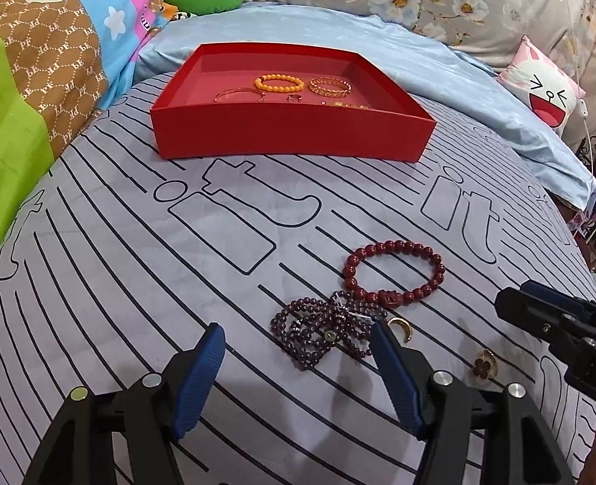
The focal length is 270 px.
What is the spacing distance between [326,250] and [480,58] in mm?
1347

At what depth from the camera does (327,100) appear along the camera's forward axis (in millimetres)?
306

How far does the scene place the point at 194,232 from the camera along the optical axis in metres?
0.163

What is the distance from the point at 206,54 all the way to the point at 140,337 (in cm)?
38.1

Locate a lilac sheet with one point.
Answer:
(163,284)

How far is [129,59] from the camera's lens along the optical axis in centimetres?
30.7

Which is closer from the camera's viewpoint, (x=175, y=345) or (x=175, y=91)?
(x=175, y=345)

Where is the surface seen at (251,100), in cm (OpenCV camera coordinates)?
(-5.3, -16.6, 28.3)

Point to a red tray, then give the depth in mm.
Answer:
(292,136), 206 mm

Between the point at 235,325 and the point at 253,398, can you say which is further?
the point at 235,325

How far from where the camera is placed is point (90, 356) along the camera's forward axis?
106mm

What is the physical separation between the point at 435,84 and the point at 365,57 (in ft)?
0.441

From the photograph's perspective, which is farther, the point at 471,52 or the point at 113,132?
the point at 471,52

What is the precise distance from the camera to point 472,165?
0.273 meters

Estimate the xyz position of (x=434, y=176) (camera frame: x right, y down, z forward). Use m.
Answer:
(0.133, -0.065, 0.238)

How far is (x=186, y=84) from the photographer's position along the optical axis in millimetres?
258

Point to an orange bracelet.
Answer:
(279, 84)

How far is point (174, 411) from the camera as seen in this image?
0.062 metres

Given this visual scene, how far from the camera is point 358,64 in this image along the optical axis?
0.341 meters
